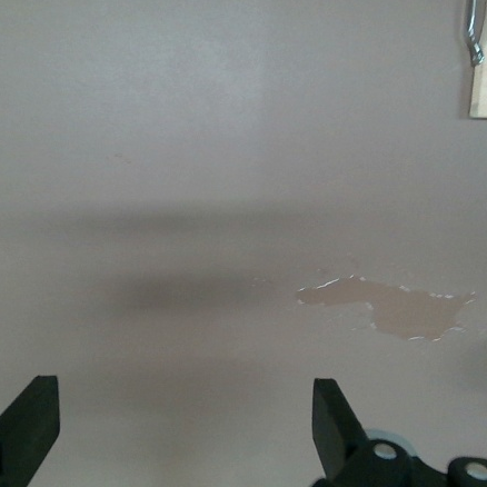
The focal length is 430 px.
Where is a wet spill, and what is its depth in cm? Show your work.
Location: (407, 314)
Edges: (381, 330), (387, 285)
Size in pixels = √((387 − 381)² + (330 − 285)²) = 45 px
Actual size ≈ 6.1 cm
Distance = focal length × actual size / size in pixels = 430 × 6.1 / 45 = 58.3 cm
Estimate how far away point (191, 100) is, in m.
0.49
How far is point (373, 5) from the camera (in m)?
0.48
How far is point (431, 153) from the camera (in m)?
0.52
